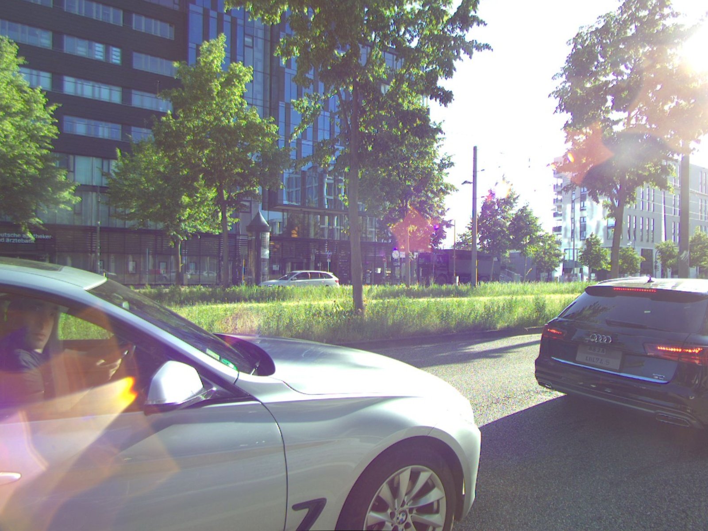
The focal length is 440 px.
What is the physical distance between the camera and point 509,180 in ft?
145

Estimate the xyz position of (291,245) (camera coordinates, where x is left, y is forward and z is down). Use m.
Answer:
(7.64, 53.30, -2.39)

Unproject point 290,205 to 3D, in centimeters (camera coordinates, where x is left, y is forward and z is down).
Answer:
(687, 4714, -621)

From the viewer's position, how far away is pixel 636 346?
12.8 ft

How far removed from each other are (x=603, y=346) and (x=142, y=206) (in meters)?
27.9

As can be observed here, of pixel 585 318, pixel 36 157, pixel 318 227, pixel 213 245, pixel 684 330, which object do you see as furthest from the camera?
pixel 318 227

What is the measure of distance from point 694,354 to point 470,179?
2440cm

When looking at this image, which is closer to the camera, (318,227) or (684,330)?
(684,330)

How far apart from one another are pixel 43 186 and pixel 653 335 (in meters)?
29.1

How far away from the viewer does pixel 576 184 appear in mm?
13727

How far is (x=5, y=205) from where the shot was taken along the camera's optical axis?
23.0m

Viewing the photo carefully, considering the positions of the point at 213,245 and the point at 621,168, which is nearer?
the point at 621,168

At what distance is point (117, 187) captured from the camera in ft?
91.9

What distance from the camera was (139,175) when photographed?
2942 cm

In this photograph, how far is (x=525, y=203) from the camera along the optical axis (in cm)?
2839

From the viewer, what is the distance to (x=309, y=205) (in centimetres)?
4664

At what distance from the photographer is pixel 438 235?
39.8m

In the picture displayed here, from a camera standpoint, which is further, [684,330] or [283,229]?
[283,229]

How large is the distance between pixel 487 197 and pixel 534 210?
15.7 m

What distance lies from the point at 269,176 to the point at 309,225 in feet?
99.0

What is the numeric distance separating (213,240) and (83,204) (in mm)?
11418

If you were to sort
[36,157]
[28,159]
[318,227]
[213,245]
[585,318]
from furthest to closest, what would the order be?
[318,227] → [213,245] → [36,157] → [28,159] → [585,318]

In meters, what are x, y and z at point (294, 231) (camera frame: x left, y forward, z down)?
(6.96, 50.92, -3.85)
